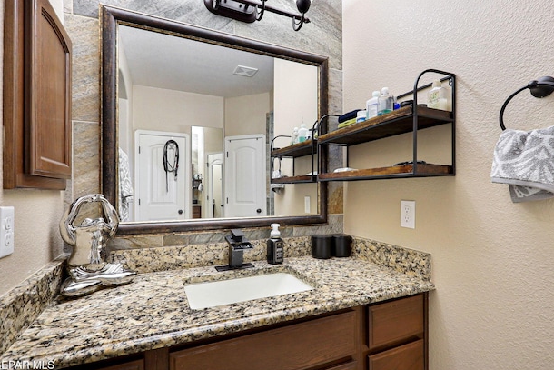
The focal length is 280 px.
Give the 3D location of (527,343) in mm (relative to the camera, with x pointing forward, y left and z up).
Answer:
(845, -772, -487)

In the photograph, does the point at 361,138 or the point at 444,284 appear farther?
the point at 361,138

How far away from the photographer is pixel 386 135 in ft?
4.40

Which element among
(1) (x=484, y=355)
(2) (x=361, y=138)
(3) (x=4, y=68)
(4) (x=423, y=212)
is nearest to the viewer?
(3) (x=4, y=68)

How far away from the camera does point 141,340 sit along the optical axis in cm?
72

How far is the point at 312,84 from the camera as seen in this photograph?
1664mm

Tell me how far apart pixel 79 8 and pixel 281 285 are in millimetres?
1501

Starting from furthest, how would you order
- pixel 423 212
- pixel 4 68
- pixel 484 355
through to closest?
pixel 423 212 > pixel 484 355 > pixel 4 68

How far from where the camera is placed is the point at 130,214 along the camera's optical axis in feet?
4.17

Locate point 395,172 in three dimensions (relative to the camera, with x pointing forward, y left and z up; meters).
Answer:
(1.04, -0.44, 0.05)

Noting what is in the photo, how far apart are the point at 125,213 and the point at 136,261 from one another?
0.22 metres

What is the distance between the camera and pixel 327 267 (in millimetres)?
1351

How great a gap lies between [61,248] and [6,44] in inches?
31.0

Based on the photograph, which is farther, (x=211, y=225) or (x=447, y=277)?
(x=211, y=225)

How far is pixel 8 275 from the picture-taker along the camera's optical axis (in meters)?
0.75

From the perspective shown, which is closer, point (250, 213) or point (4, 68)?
point (4, 68)

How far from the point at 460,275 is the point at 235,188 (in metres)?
1.06

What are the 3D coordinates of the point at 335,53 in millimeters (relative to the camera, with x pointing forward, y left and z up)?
(1699, -355, 795)

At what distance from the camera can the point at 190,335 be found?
757 millimetres

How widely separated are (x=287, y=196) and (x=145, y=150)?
0.76m

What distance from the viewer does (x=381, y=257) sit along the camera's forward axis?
4.55 ft

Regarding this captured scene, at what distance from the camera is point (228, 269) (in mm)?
1307

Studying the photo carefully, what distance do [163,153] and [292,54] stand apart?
0.89 metres
